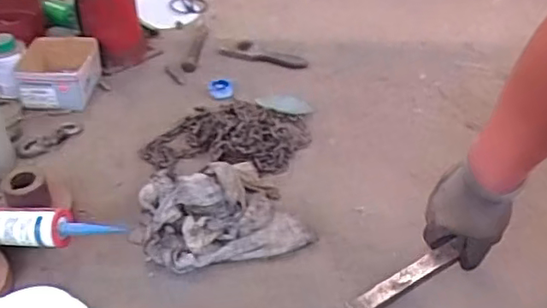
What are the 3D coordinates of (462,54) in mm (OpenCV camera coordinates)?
(424, -225, 1332)

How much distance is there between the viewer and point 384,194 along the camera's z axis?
93.8 centimetres

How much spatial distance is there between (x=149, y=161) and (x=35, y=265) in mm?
274

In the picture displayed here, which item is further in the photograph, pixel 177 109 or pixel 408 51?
pixel 408 51

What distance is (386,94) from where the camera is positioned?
1.199 meters

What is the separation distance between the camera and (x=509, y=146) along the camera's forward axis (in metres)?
0.580

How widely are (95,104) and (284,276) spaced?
23.43 inches

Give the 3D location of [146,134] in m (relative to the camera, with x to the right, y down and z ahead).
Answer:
(-0.252, -0.038, 1.125)

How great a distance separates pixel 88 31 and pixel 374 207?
2.686 feet

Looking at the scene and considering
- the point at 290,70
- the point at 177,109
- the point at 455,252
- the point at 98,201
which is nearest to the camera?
the point at 455,252

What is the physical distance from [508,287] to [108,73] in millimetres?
896

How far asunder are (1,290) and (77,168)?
0.298 metres

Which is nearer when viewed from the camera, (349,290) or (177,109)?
(349,290)

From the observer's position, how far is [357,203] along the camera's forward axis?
0.923m

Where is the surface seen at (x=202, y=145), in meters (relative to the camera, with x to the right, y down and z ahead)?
(-0.128, -0.015, 1.037)

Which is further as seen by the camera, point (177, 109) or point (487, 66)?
point (487, 66)

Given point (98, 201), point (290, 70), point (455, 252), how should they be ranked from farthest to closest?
point (290, 70) > point (98, 201) > point (455, 252)

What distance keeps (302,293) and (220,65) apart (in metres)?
0.656

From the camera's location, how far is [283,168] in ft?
3.271

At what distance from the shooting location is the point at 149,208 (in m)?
0.866

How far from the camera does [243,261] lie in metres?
0.820

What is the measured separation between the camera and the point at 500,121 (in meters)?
0.566

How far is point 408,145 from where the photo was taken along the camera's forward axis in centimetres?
106.3
